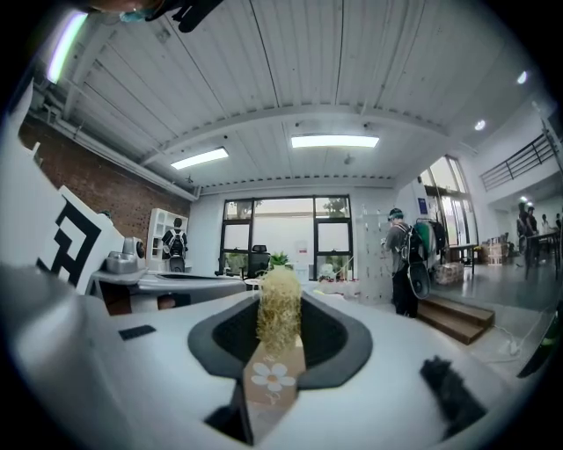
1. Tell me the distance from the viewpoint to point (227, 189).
3.50 m
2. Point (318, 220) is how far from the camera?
3.38 m
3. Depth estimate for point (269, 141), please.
2.06 m
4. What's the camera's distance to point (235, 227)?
3.70 m
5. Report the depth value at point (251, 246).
3.51 m
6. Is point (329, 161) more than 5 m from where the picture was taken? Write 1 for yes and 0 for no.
0
